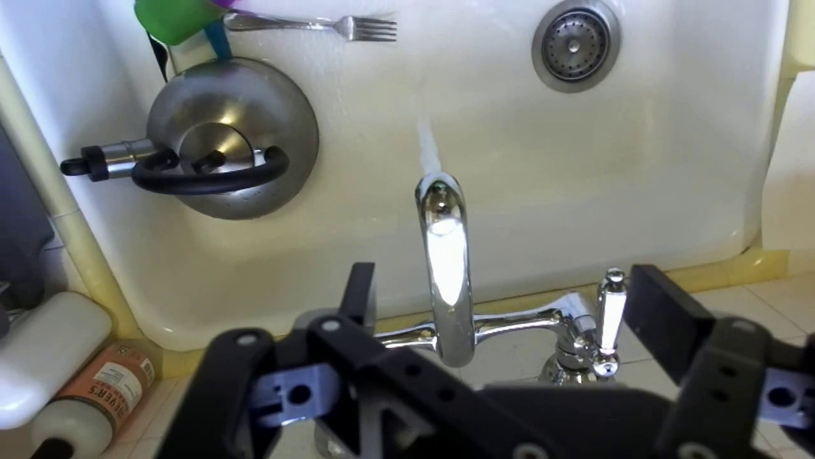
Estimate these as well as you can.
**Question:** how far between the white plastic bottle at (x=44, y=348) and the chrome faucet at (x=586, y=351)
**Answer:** 48.4 centimeters

